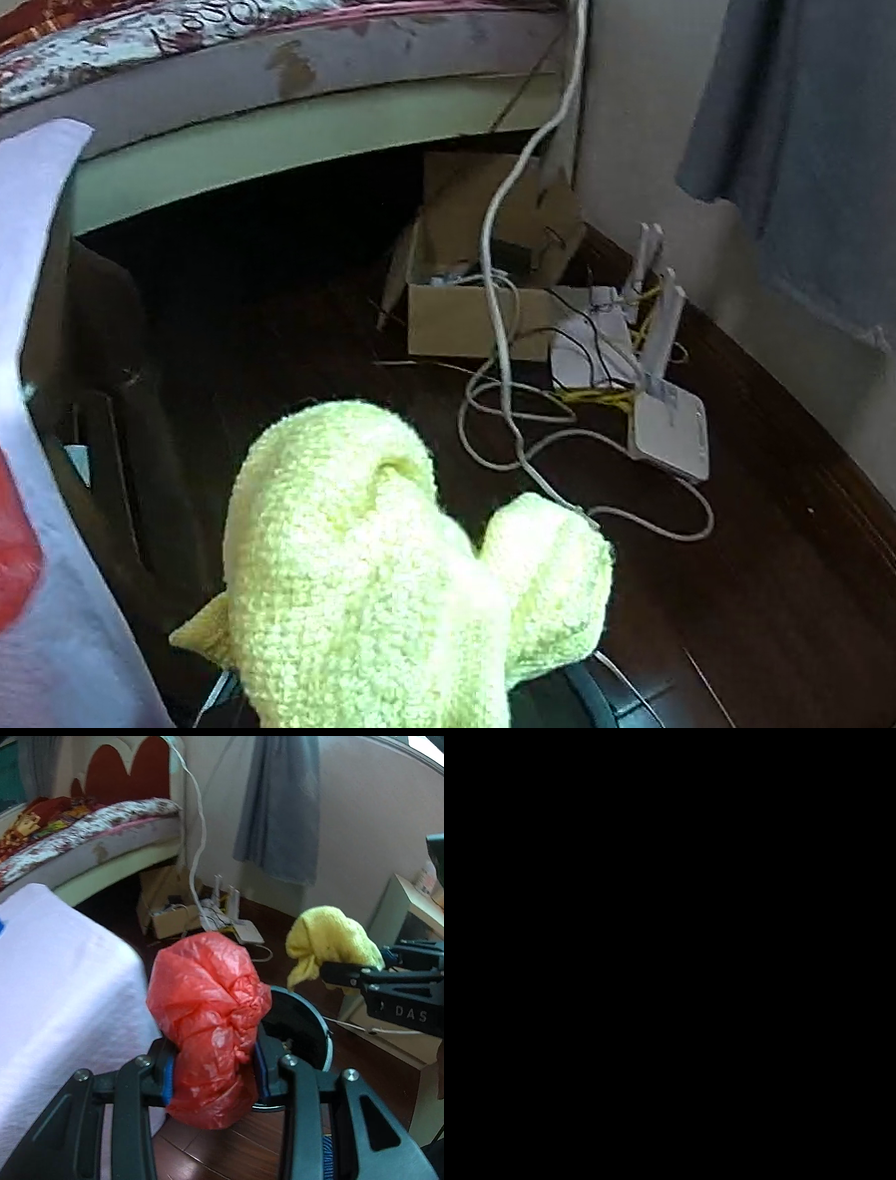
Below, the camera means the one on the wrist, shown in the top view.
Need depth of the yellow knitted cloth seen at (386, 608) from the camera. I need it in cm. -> about 7.4 centimeters
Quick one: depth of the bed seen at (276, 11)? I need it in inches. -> about 26.2 inches
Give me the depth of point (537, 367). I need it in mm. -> about 861 millimeters
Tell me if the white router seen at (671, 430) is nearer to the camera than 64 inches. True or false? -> true
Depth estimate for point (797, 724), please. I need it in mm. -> about 481 millimeters
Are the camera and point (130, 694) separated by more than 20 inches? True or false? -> false
